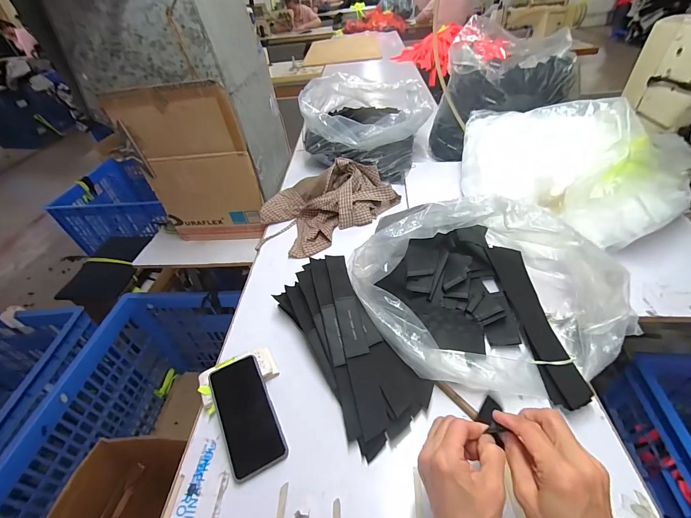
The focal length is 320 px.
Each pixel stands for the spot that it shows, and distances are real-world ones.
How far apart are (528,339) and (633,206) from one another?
1.117 ft

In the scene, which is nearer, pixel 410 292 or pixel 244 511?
pixel 244 511

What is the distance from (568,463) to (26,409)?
4.111 feet

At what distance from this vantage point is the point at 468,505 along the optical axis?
0.270m

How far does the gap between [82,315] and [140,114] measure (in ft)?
2.456

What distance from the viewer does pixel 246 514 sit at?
1.343 feet

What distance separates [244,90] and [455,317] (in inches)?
27.98

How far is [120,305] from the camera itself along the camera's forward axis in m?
1.058

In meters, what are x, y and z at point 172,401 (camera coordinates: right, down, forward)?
(-0.676, 0.557, 1.245)

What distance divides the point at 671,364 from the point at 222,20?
155.4 centimetres

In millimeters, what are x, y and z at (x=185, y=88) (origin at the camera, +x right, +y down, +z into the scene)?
(-344, -366, 684)

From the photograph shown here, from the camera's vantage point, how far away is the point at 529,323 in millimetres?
547

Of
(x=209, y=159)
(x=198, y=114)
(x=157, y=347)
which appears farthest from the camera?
(x=157, y=347)

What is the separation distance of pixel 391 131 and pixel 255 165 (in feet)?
1.308

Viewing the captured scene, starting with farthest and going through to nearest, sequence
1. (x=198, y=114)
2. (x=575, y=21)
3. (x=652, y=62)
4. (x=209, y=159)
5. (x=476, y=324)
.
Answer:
(x=575, y=21) > (x=652, y=62) > (x=209, y=159) > (x=198, y=114) > (x=476, y=324)

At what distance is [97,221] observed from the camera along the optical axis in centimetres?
167.3

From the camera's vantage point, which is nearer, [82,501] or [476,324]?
[476,324]

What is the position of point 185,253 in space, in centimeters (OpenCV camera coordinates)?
(-48.1, -1.5, 95.5)

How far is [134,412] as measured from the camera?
1.181 metres

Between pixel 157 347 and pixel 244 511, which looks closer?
pixel 244 511

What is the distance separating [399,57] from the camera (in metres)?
2.089

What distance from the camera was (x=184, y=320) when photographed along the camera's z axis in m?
1.170

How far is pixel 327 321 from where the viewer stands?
0.544 meters
